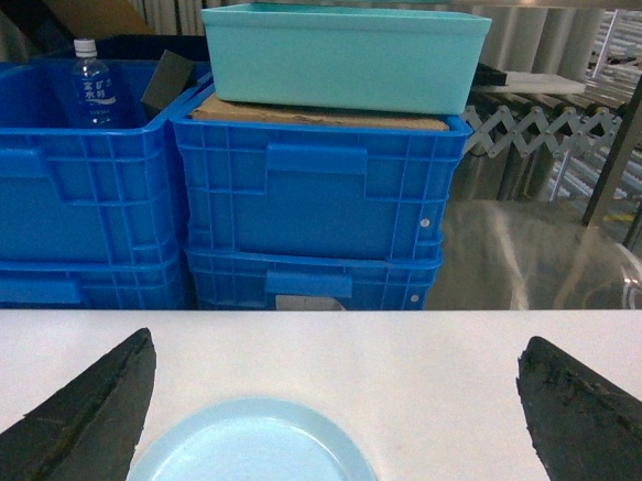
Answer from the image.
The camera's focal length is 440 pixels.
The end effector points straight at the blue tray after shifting 1.9 in left and 10.0 in down.
